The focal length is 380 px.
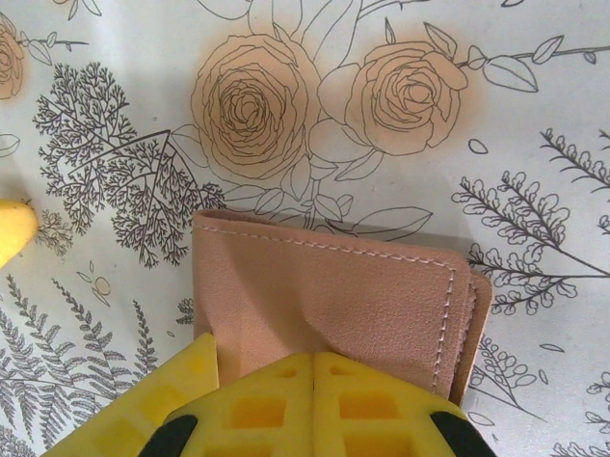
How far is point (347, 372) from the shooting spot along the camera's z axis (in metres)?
0.079

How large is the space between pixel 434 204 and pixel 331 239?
26mm

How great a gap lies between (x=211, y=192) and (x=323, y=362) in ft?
0.199

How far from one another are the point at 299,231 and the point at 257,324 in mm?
30

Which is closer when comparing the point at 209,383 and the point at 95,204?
the point at 209,383

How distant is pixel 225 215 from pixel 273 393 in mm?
58

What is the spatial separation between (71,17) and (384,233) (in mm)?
120

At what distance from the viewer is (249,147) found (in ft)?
0.350

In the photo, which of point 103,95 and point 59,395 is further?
point 59,395

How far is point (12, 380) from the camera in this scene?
182 millimetres

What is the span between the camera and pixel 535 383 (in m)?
0.091

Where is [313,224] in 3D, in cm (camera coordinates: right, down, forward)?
(0.2, -0.1, 10.4)

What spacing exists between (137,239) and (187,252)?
0.070 feet

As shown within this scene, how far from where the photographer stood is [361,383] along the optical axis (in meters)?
0.073

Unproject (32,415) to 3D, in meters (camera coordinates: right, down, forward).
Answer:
(-0.132, 0.090, 0.182)

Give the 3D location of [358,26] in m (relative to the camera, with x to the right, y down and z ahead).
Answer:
(0.013, -0.048, 0.089)

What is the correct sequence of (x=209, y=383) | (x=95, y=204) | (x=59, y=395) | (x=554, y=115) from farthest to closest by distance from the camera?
(x=59, y=395) → (x=95, y=204) → (x=209, y=383) → (x=554, y=115)

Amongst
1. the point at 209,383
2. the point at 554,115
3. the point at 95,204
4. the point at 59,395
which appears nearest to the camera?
the point at 554,115

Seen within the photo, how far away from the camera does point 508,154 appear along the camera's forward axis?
0.272 feet

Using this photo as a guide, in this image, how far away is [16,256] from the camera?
0.520 ft

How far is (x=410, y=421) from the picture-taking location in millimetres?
61

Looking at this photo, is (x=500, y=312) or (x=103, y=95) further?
(x=103, y=95)

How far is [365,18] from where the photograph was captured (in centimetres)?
8.8
